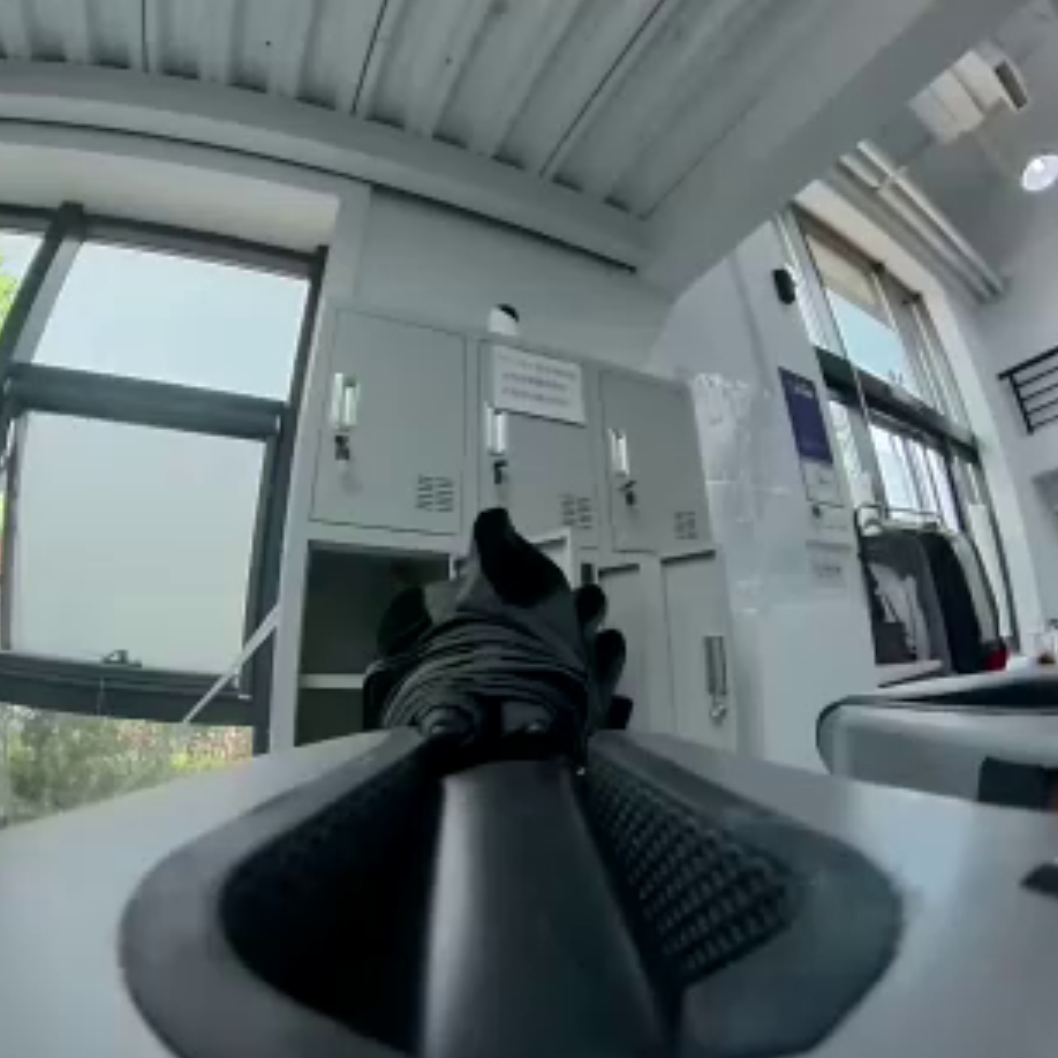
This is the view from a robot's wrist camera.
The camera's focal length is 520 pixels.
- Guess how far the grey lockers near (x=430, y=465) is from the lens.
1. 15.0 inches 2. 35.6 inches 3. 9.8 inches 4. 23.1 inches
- 2
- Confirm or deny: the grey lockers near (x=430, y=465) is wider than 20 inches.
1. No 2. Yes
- 1
